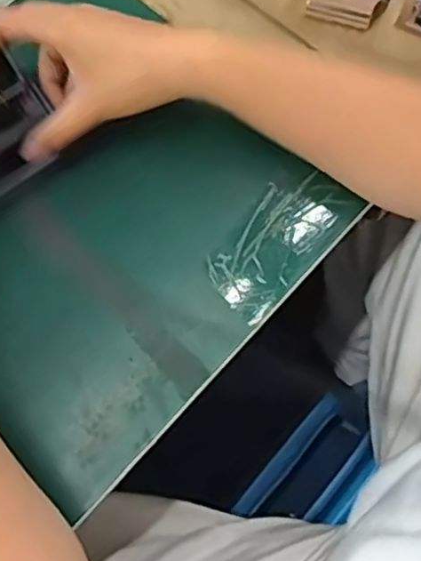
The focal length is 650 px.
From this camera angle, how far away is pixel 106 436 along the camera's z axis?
15.85 inches

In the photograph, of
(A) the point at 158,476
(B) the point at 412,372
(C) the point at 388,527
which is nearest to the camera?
(C) the point at 388,527

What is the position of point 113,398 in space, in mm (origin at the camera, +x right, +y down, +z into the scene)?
(-60, 71, 409)

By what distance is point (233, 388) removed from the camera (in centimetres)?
95.2

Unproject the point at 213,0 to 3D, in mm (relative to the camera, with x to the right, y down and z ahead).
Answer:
(2, -205, 453)

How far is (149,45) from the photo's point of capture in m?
0.36

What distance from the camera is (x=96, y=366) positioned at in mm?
415

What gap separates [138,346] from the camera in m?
0.41

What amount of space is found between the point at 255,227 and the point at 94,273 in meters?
0.11

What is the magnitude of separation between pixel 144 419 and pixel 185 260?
100 millimetres

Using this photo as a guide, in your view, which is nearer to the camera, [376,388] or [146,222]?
[146,222]

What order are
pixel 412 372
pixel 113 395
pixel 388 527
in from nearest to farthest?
pixel 388 527, pixel 113 395, pixel 412 372

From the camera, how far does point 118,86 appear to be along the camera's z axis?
36.9 cm

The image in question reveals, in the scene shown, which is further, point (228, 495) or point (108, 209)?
point (228, 495)

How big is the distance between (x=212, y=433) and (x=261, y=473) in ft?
0.27

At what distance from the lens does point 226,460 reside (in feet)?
3.04

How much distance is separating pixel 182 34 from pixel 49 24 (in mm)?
81

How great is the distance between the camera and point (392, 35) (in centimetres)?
44.1

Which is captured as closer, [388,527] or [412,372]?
[388,527]

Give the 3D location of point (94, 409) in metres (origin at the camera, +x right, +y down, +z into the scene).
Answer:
(-0.071, 0.078, 0.408)

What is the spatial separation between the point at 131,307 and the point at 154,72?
5.85 inches

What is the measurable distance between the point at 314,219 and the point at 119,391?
165 mm

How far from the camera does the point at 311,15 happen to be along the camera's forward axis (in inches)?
17.30
